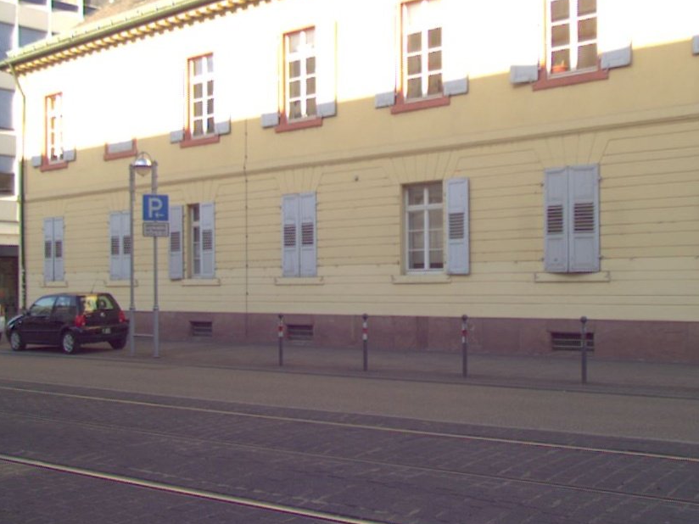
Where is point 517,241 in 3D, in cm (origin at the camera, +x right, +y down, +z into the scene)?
(342, -40, 1747)

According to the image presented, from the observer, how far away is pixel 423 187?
19.1 m

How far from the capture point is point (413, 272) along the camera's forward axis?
1919cm

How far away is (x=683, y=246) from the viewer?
15.6 meters

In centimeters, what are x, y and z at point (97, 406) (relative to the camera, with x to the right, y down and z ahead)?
(-313, 175, 1034)

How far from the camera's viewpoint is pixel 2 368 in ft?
57.2

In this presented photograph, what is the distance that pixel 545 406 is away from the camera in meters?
10.7

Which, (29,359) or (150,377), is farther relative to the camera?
(29,359)

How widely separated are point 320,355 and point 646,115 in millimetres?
8139

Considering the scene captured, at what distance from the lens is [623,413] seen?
1018 centimetres

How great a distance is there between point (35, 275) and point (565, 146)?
1853cm

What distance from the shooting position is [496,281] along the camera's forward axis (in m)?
17.8

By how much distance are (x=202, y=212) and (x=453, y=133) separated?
7.93m

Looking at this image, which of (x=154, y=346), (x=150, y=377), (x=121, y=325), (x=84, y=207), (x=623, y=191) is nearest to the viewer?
(x=150, y=377)

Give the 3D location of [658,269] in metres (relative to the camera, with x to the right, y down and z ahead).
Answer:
(5.65, 0.14, 15.81)

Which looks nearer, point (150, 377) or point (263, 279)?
point (150, 377)

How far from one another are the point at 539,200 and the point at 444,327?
3.35 meters

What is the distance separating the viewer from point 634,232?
1609cm

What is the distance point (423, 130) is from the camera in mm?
18834

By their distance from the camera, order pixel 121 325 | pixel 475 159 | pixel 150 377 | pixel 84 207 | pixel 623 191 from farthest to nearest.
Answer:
pixel 84 207 > pixel 121 325 > pixel 475 159 > pixel 623 191 > pixel 150 377

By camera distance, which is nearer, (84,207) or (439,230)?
(439,230)

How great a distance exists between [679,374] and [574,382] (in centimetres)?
193

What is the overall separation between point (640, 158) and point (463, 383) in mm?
5820
